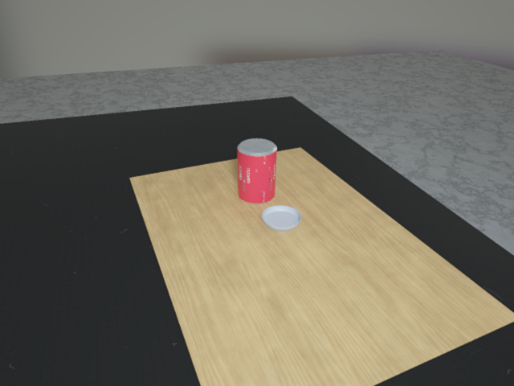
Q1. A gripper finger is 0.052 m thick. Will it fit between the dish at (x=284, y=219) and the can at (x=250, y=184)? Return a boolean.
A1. False

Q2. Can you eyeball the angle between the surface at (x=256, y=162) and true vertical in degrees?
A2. Approx. 0°.

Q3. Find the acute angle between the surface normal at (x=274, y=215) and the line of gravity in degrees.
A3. Approx. 2°.

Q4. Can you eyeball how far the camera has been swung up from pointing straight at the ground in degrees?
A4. Approx. 59°.

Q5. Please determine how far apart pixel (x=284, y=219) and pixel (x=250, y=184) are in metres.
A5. Approx. 0.092 m.

